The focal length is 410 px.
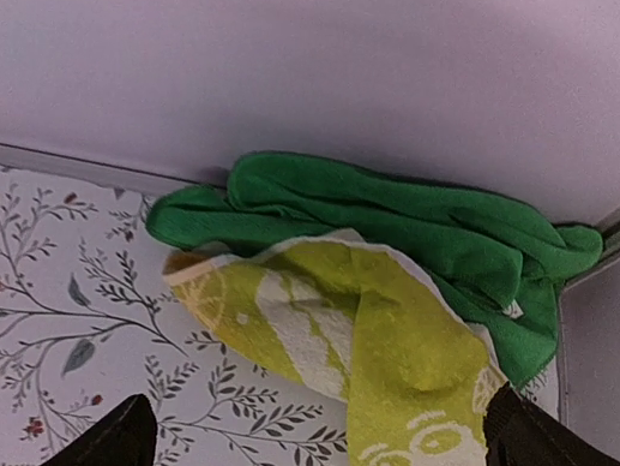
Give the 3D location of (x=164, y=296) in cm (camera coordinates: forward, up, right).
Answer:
(26.6, -4.4, -9.9)

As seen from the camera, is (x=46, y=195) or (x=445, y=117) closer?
(x=445, y=117)

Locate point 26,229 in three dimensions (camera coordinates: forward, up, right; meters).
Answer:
(0.261, -0.001, -0.216)

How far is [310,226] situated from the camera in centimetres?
26.9

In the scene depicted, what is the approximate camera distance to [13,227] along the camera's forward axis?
25.9cm

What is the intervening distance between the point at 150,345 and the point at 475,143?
0.829ft

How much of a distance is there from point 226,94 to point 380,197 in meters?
0.124

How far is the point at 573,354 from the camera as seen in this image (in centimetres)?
32.3

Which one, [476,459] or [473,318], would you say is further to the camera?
[473,318]

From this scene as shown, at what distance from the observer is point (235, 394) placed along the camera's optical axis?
24.7 centimetres

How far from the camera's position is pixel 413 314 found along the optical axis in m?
0.231

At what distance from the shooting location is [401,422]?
21.8cm

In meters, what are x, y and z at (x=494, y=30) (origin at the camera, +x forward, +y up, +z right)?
(0.175, 0.102, 0.094)

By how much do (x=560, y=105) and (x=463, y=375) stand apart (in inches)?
6.82

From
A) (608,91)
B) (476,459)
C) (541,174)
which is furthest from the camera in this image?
(541,174)

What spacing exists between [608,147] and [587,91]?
6.2 cm

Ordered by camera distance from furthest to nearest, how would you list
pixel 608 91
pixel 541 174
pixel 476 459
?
1. pixel 541 174
2. pixel 476 459
3. pixel 608 91

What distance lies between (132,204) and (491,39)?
0.265m

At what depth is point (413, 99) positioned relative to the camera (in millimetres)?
226

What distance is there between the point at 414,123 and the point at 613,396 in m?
0.290

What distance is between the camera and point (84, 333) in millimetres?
242

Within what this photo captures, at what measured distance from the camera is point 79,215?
27.6 cm

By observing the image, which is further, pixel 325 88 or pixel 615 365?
pixel 615 365
